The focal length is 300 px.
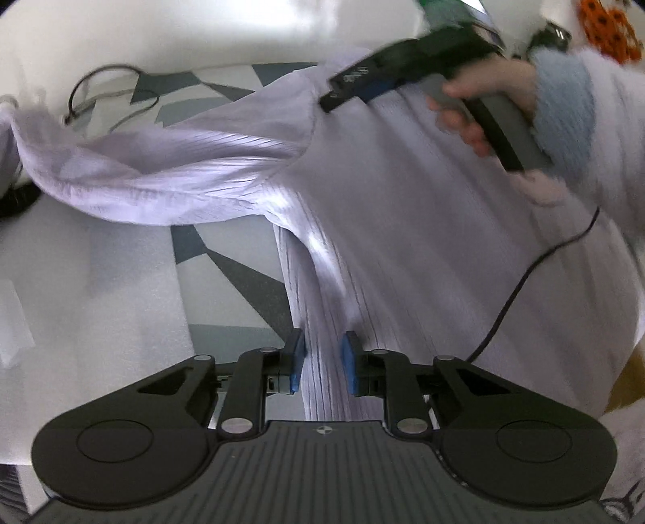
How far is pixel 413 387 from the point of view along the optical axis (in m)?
0.076

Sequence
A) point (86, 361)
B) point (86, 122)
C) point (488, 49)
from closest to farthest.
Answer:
point (86, 361), point (488, 49), point (86, 122)

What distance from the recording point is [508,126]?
18.0cm

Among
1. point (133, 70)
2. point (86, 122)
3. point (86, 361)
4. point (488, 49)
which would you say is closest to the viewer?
point (86, 361)

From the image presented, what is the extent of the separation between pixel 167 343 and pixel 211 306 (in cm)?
3.3

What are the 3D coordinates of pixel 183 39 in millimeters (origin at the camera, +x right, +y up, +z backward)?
(-217, 350, -321)

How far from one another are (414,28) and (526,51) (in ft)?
0.957

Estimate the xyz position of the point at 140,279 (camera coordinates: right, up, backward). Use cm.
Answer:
(-10.9, -0.6, -15.4)

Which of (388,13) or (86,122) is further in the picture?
(388,13)

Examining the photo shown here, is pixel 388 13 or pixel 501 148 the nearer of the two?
pixel 501 148

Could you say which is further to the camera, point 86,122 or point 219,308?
point 86,122

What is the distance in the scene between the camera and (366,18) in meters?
0.378

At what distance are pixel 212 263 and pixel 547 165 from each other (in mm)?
251

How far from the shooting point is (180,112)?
27.8 cm

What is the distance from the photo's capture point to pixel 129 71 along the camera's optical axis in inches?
12.59

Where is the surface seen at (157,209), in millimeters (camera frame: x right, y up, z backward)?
(-112, 40, -176)

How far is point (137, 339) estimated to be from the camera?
133 mm

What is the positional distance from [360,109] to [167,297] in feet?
0.791

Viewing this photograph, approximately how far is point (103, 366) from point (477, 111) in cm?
29.9

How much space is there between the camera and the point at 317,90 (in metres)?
0.269

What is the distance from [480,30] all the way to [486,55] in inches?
0.82

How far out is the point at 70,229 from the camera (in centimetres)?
15.9

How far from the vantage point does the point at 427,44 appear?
0.167 meters
